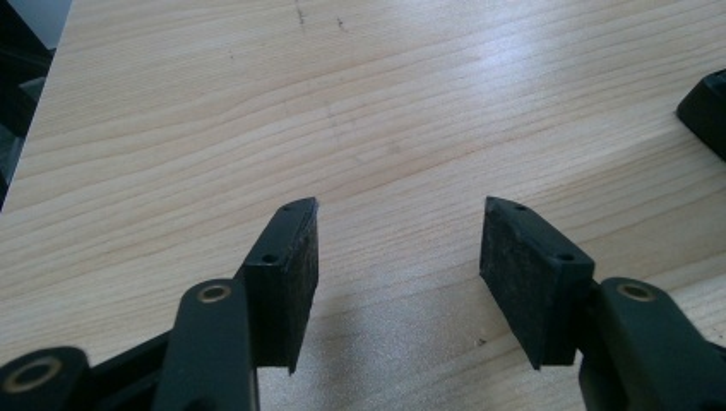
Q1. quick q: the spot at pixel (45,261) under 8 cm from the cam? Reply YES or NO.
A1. NO

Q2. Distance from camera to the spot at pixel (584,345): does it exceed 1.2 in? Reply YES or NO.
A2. YES

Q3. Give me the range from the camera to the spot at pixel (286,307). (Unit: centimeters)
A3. 7.2 cm

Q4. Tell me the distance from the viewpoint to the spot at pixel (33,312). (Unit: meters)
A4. 0.133 m

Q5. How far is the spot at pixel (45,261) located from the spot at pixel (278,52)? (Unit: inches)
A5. 5.7 in

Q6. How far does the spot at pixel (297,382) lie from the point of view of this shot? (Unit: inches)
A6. 4.4 in

